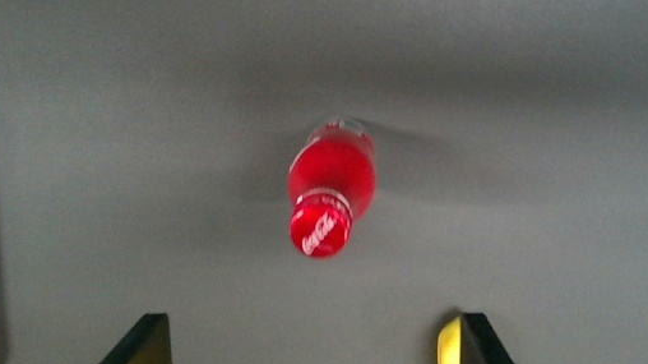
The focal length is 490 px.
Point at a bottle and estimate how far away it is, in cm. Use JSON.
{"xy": [332, 182], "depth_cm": 24.9}
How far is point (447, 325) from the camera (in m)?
0.41
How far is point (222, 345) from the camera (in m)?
0.43
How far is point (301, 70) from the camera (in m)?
0.38
